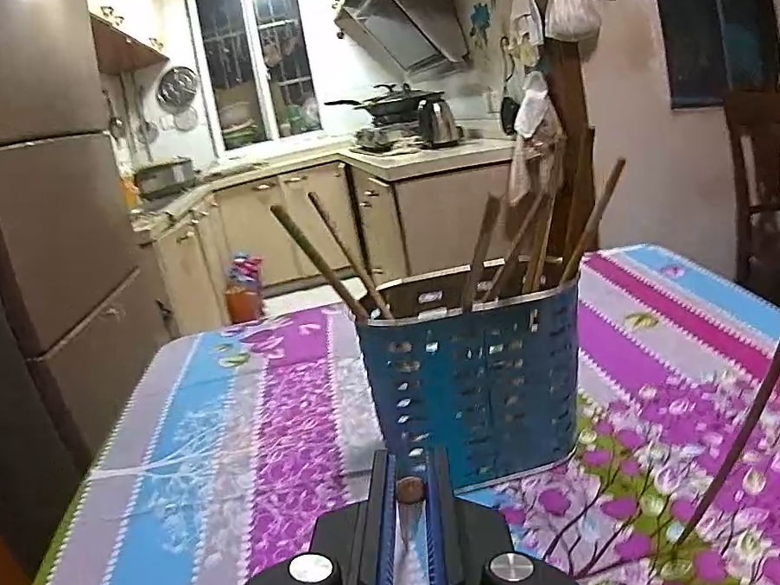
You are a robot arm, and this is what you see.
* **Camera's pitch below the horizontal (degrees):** 21
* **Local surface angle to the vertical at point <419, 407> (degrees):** 1
